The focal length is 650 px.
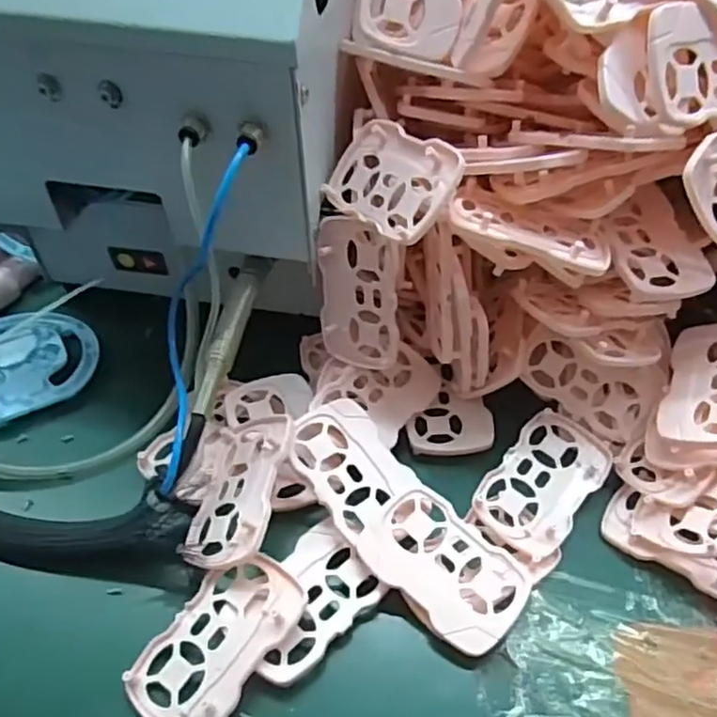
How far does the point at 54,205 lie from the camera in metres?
0.411

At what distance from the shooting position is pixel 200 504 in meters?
0.364

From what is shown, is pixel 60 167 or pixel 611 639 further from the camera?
pixel 60 167

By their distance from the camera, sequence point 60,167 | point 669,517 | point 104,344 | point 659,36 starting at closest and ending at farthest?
point 659,36, point 669,517, point 60,167, point 104,344

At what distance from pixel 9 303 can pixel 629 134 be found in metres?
0.441

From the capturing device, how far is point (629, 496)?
1.227 feet

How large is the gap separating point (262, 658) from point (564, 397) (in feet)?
0.753

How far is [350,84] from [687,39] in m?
0.184

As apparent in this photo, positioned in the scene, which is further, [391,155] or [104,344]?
[104,344]

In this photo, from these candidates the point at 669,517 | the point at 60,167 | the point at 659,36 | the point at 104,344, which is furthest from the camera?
the point at 104,344

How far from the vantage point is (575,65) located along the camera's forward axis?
35.7cm

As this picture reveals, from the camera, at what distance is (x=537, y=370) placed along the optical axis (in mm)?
400

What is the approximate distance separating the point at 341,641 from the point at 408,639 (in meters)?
0.034

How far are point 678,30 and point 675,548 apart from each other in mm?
259

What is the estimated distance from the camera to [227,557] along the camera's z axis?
1.085 feet

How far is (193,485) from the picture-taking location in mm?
373

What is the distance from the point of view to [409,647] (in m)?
0.325

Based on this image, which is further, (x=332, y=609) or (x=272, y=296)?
(x=272, y=296)

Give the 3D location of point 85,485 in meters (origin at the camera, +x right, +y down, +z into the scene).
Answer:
(-0.164, 0.078, 0.406)

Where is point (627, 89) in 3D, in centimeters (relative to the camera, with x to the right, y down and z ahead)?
(12.9, -12.8, 31.3)

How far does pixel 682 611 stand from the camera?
13.06 inches

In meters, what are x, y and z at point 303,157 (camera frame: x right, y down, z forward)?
(-0.027, -0.102, 0.346)

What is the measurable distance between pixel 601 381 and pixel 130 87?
0.307 metres
